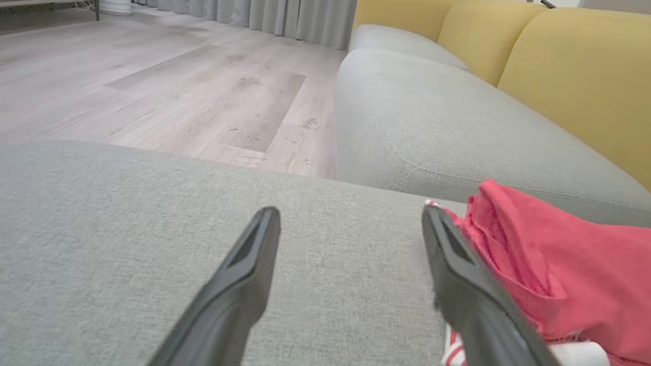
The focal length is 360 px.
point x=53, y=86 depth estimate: 1.363 m
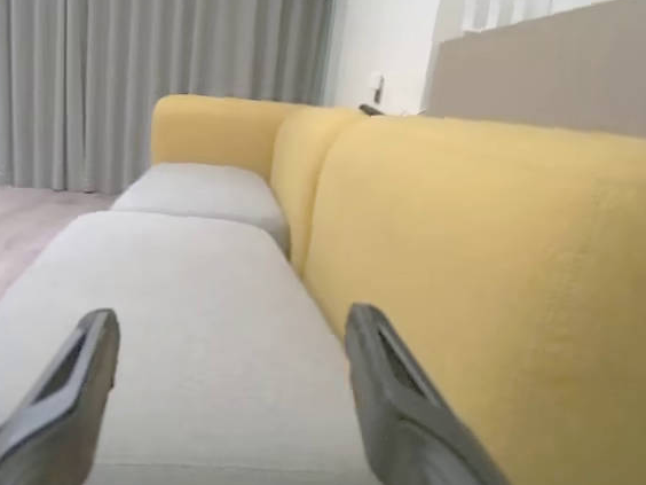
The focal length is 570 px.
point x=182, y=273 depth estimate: 0.986 m
